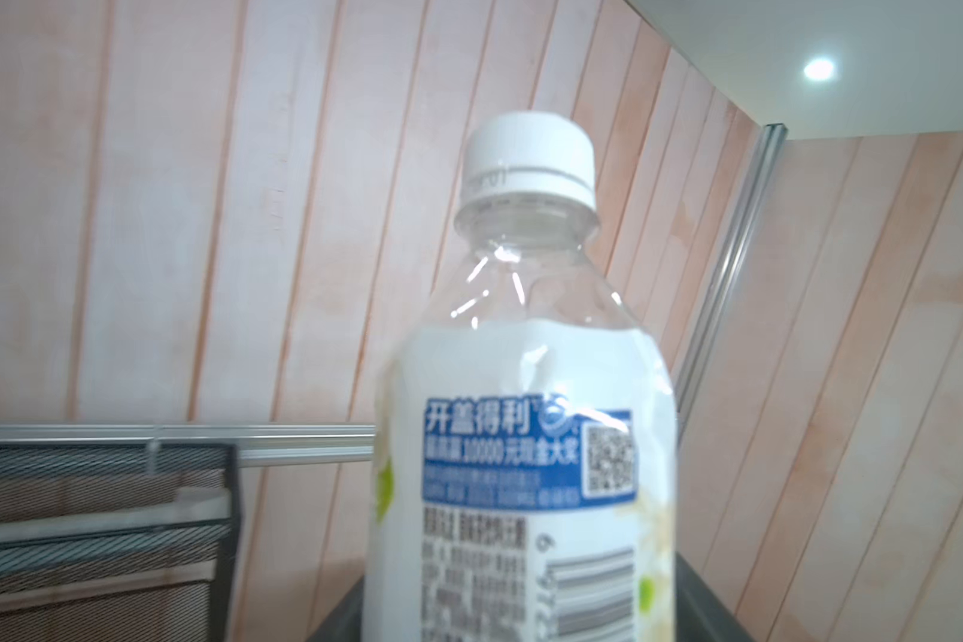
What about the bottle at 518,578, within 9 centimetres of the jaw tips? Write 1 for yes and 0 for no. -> 1
